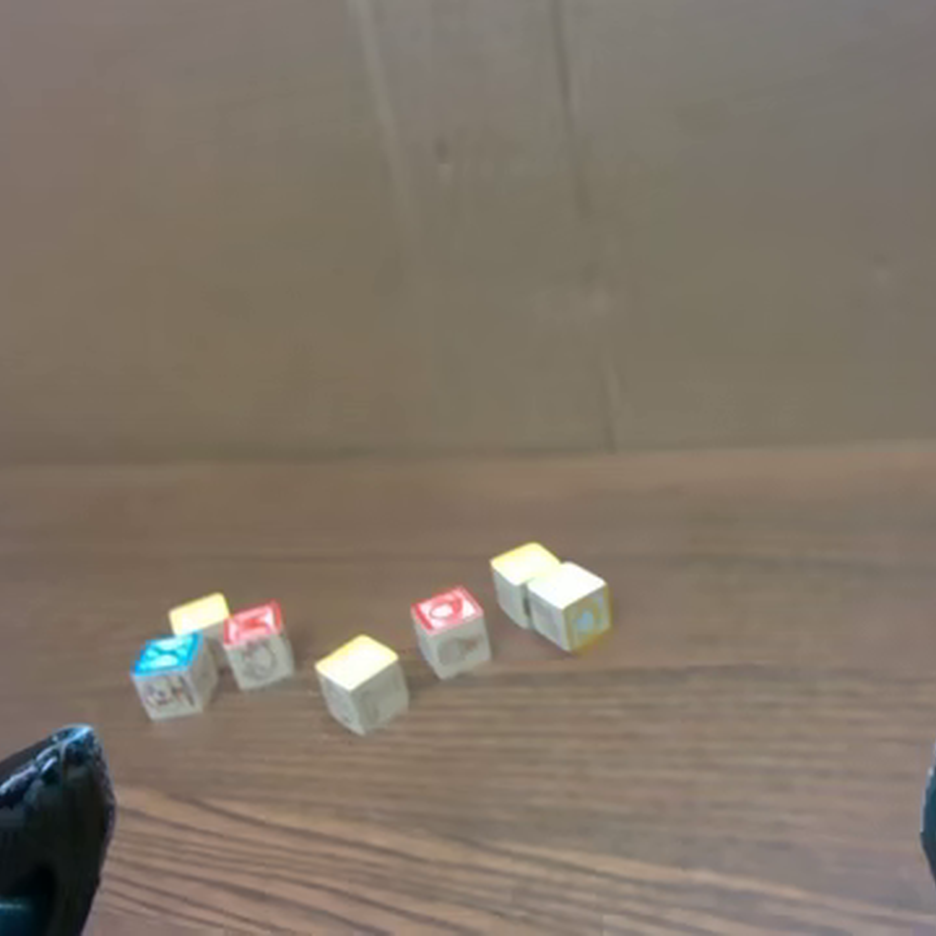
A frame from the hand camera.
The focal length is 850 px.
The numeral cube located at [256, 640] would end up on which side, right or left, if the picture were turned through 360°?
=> Left.
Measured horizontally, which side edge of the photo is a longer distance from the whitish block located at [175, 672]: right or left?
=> Right.
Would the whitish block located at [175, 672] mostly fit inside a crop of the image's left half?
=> Yes.
